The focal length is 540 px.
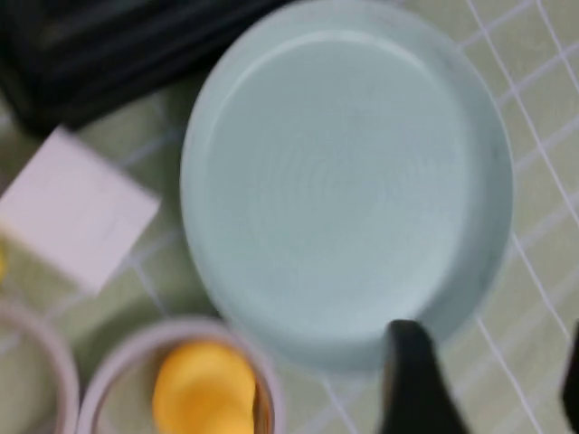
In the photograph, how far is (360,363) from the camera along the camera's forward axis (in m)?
0.304

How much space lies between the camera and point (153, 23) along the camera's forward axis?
256 millimetres

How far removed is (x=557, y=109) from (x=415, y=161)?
11.9cm

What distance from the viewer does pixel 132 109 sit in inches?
10.80

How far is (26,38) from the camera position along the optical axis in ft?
0.772

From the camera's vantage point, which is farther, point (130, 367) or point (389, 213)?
point (389, 213)

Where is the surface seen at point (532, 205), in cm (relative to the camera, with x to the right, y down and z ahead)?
(15.9, -1.2, 35.6)

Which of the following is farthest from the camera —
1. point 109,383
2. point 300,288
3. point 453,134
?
point 453,134

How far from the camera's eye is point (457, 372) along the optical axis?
1.096 feet

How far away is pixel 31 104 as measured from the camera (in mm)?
255

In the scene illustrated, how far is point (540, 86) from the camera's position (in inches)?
14.53

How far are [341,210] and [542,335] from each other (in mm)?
162

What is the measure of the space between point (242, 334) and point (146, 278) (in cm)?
5.5

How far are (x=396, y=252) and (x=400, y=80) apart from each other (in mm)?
103

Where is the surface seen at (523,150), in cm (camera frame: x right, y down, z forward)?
(15.4, -4.8, 35.8)

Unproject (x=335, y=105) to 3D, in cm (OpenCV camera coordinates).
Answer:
(2.8, -6.7, 31.0)

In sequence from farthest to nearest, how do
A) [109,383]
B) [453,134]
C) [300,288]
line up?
[453,134], [300,288], [109,383]

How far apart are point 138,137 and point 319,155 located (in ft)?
0.320

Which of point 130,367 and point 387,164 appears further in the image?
point 387,164

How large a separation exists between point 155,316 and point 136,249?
0.115 feet

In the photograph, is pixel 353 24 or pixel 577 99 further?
pixel 577 99

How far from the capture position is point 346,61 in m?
0.315

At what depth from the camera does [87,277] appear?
0.237 meters
